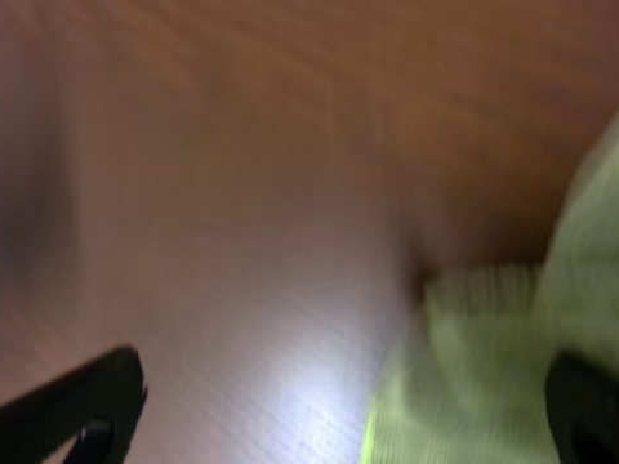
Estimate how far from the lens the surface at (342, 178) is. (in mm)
The camera is 174 millimeters from the surface at (342, 178).
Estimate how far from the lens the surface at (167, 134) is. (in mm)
The camera is 224 millimeters from the surface at (167, 134).
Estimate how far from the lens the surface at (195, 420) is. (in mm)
The camera is 192 millimeters from the surface at (195, 420).
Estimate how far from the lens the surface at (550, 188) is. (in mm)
The camera is 136 millimeters from the surface at (550, 188).
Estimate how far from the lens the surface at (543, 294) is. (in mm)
The camera is 130 millimeters from the surface at (543, 294).
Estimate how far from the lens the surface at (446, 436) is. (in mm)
The camera is 138 millimeters from the surface at (446, 436).
